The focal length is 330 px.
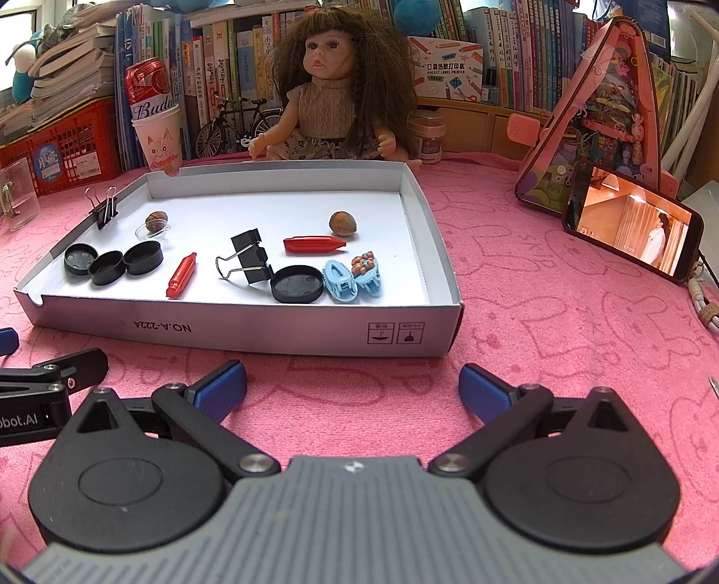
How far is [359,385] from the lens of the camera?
0.512 feet

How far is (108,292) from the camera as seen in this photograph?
0.658 ft

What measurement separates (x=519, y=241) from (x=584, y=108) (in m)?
0.166

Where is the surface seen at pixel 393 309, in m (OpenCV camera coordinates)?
(0.016, 0.010, 0.147)

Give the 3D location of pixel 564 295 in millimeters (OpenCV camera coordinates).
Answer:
(153, 6, 213)

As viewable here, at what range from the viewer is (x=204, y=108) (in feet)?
1.480

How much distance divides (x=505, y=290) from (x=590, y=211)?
0.549 ft

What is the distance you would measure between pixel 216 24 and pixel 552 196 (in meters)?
0.539

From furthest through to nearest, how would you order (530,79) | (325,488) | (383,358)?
(530,79) → (383,358) → (325,488)

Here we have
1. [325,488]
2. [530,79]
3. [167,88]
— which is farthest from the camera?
[530,79]

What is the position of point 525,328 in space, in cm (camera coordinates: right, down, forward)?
(10.5, 2.6, 18.7)

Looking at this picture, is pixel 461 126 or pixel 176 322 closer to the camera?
pixel 176 322

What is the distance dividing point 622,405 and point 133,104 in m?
0.566

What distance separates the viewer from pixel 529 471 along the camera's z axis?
0.049 m

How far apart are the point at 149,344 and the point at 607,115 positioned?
0.448 meters

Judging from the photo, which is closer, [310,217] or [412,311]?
[412,311]

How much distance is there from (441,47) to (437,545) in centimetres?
53.5

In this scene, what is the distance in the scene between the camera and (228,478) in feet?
0.178

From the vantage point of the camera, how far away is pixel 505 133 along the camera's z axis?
1.458ft

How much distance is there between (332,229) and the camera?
26.2cm

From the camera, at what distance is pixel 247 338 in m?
0.158

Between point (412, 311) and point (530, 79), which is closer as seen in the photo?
point (412, 311)

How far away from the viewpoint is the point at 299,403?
0.147 metres
